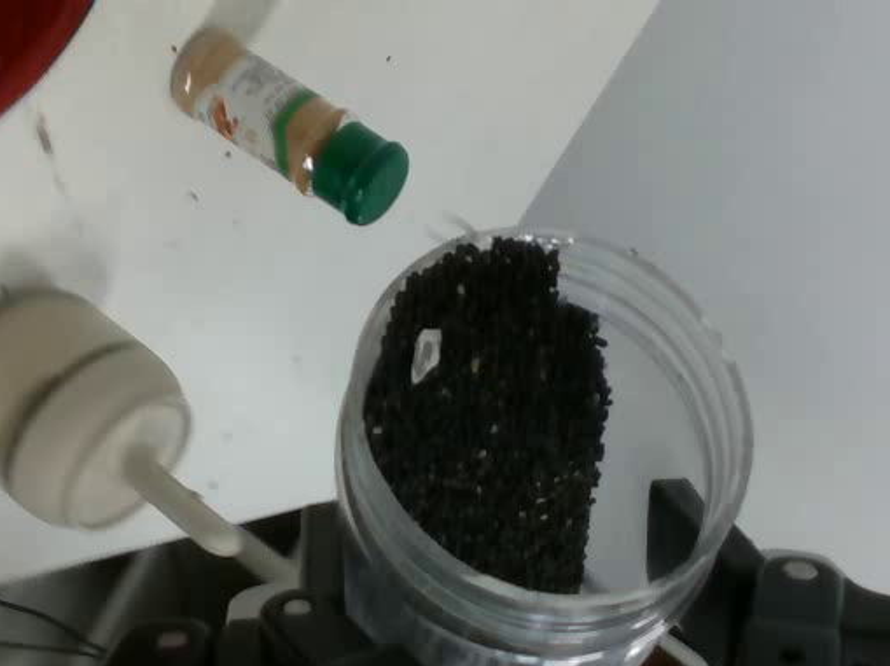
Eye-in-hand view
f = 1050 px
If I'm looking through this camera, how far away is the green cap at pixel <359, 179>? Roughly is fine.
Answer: 41 centimetres
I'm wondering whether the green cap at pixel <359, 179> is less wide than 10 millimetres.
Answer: No
